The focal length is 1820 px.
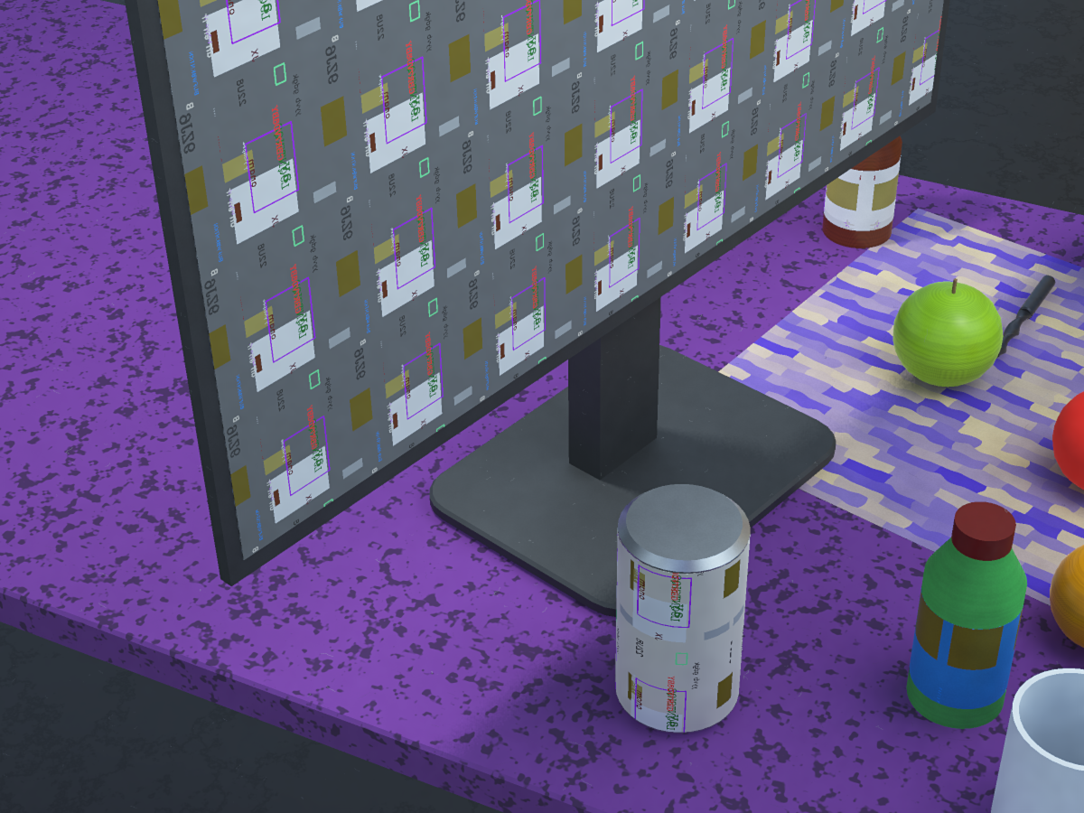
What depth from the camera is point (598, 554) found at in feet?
3.464

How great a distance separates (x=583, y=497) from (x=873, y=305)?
298 mm

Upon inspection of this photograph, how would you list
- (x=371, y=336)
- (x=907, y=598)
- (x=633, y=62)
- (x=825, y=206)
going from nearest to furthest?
(x=371, y=336), (x=633, y=62), (x=907, y=598), (x=825, y=206)

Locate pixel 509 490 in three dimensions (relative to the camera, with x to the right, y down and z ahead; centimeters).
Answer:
(-1.9, 5.1, 110.3)

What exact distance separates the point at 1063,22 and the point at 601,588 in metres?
2.556

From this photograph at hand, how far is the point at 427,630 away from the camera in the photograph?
102.2 cm

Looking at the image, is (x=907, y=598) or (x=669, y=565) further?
(x=907, y=598)

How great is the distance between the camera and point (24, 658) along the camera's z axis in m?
2.047

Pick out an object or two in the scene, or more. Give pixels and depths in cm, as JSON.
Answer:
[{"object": "monitor", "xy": [493, 245], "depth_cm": 91.5}, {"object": "bottle", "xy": [967, 621], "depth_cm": 91.2}]

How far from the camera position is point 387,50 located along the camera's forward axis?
80.0 cm

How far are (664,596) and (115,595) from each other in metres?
0.342

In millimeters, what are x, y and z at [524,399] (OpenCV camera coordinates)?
(-12, -4, 1192)

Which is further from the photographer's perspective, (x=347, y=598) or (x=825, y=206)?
(x=825, y=206)

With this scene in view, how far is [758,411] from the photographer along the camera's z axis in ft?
3.810

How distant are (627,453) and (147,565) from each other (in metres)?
0.295

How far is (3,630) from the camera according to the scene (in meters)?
2.083

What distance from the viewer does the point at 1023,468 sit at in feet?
3.700

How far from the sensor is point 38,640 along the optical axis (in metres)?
2.068
